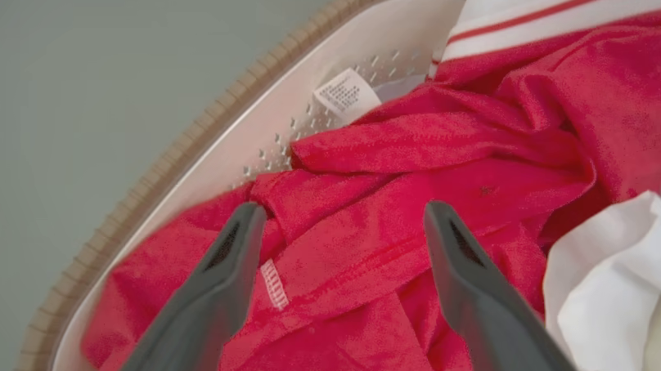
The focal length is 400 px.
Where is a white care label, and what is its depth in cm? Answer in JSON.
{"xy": [345, 93], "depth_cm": 24.4}
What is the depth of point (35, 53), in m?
0.373
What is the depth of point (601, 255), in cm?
17.3
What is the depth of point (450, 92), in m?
0.208
